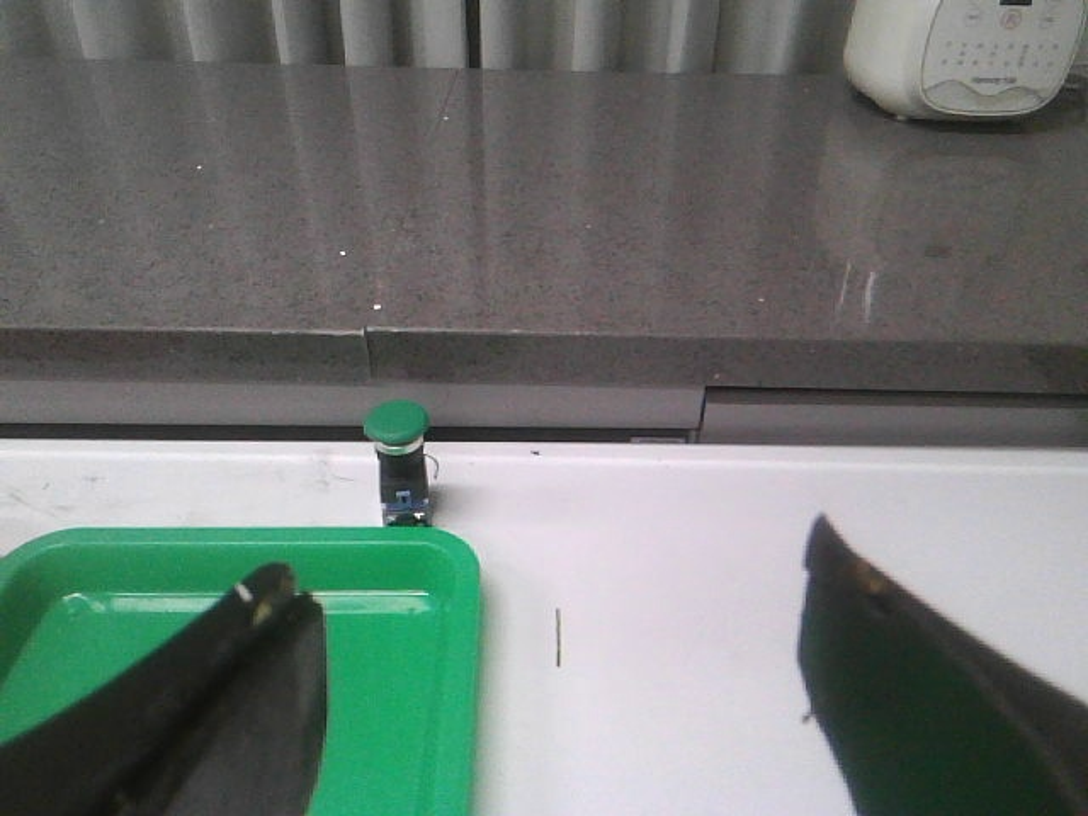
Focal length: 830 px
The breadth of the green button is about four centimetres.
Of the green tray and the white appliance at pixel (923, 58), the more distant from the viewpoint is the white appliance.
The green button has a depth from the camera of forty-nine centimetres.
